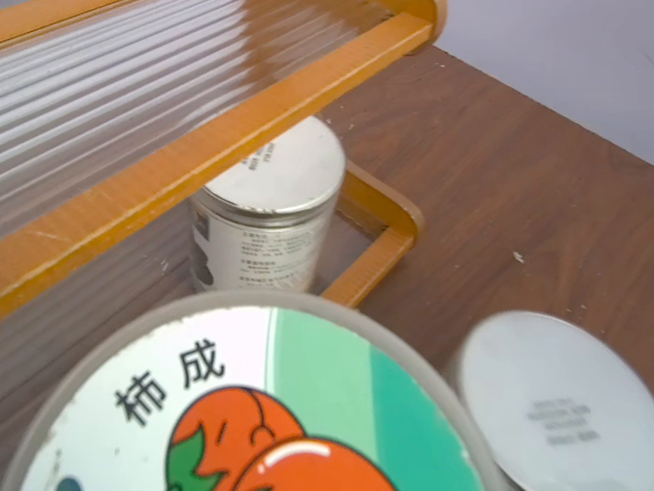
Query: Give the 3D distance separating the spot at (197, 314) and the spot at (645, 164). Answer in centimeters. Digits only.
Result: 54.8
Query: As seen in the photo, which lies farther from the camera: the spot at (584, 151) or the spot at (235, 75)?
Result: spot at (584, 151)
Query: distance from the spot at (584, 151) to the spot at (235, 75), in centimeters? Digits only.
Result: 41.9
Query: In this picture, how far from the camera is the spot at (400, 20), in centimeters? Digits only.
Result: 26.6
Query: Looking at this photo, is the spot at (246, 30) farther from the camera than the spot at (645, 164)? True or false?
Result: false
